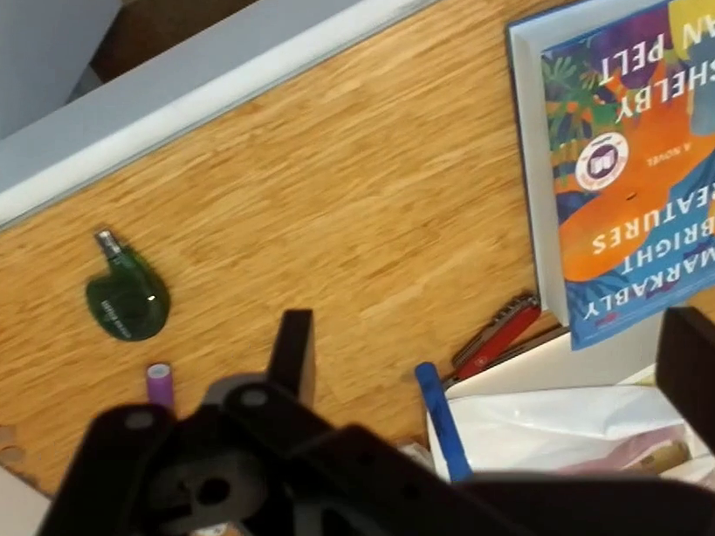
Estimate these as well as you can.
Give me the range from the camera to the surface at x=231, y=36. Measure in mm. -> 433 millimetres.
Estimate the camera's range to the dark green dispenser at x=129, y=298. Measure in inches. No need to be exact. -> 17 inches.
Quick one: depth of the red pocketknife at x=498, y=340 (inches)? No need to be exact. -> 20 inches.
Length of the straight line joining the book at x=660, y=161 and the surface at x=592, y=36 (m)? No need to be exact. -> 0.11 metres.
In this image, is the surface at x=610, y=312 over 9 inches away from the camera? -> Yes.
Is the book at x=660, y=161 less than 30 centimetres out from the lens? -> No.
